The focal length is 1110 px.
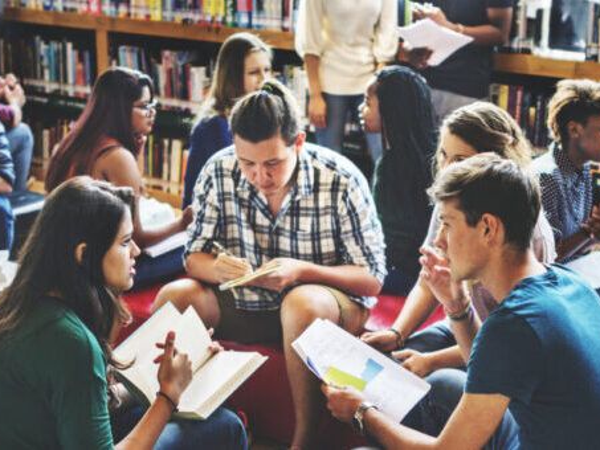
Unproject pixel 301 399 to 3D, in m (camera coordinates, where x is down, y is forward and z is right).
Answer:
(0.45, 2.86, 0.00)

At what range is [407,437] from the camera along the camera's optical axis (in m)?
2.15

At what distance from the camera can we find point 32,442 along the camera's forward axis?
196cm

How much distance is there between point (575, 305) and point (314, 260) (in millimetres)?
1277

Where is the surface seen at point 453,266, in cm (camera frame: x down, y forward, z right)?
(8, 209, 29)

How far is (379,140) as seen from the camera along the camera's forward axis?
4821 millimetres

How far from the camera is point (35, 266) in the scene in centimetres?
199

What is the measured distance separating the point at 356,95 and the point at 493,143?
1.80m

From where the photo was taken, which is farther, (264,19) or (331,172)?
(264,19)

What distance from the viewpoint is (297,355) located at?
287 centimetres

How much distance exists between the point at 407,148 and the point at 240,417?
1.22 metres

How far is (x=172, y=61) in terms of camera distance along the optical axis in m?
5.65

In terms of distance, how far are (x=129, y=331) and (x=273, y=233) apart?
22.2 inches

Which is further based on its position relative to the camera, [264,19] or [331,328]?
[264,19]

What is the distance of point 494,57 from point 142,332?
2.46 m

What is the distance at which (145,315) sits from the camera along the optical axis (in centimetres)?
332

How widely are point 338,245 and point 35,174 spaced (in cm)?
366

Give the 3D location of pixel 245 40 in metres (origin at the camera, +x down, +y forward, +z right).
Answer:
(-0.71, 4.25, -0.21)

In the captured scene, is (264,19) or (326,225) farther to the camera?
(264,19)

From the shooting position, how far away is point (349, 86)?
477 centimetres

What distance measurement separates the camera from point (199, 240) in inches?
126

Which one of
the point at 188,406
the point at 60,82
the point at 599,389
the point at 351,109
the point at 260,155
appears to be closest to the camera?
the point at 599,389

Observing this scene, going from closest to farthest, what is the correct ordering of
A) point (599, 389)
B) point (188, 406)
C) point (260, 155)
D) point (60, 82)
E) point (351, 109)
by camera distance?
point (599, 389) → point (188, 406) → point (260, 155) → point (351, 109) → point (60, 82)
